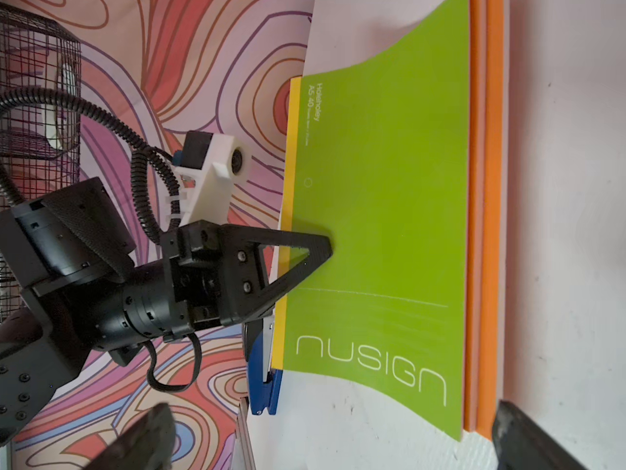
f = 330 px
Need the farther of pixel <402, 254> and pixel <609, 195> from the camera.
Pixel <402, 254>

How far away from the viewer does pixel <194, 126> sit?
20.7 inches

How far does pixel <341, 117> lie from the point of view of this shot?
9.9 inches

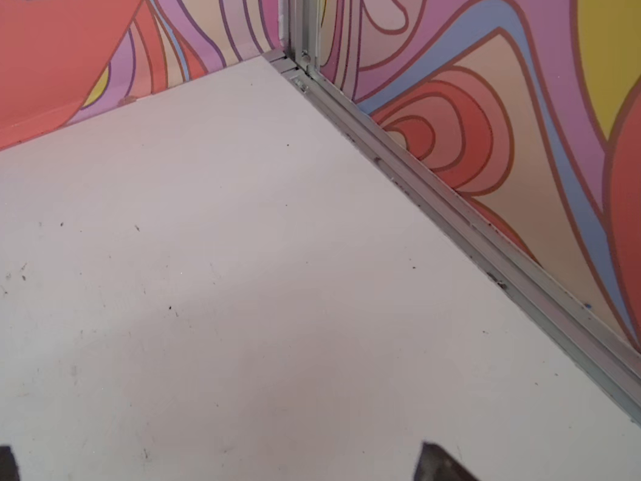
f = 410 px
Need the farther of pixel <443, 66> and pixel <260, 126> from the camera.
Pixel <260, 126>

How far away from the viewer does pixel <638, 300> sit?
11.3 inches

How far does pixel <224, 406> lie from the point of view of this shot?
9.4 inches

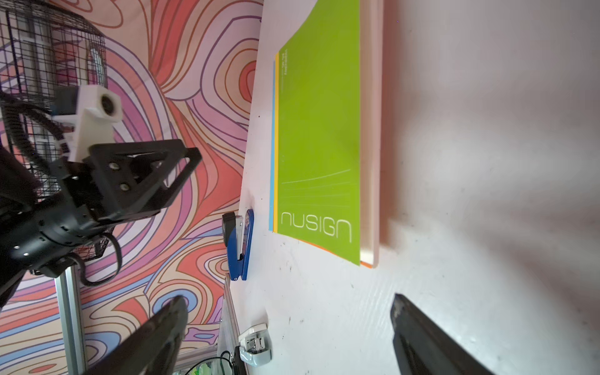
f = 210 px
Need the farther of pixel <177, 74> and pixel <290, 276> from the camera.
Pixel <177, 74>

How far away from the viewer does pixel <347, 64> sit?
6.1 inches

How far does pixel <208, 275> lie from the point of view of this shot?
25.5 inches

